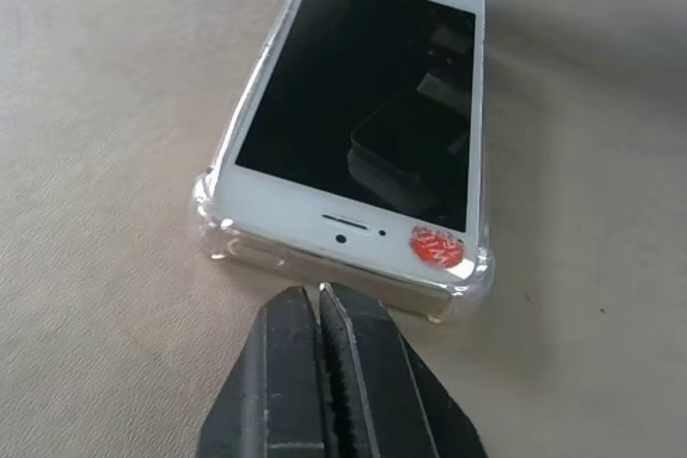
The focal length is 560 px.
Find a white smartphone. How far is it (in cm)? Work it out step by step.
Position in the image: (349, 160)
Edges: (250, 80), (481, 147)
Size in the image = sqrt((481 - 250)^2 + (147 - 80)^2) = 241 px
Actual size ≈ 5.6 cm
Distance from the camera = focal length * actual size / size in the image = 560 * 5.6 / 241 = 13.0 cm
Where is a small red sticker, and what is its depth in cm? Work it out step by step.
Position in the image: (439, 249)
Edges: (411, 241), (462, 256)
Size in the image = sqrt((462 - 411)^2 + (256 - 241)^2) = 53 px
Actual size ≈ 1.0 cm
Distance from the camera = focal length * actual size / size in the image = 560 * 1.0 / 53 = 10.6 cm
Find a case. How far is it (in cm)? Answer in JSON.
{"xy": [461, 270], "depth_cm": 10.6}
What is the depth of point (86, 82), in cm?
13.7
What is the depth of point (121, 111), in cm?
13.2
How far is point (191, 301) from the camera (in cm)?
10.5
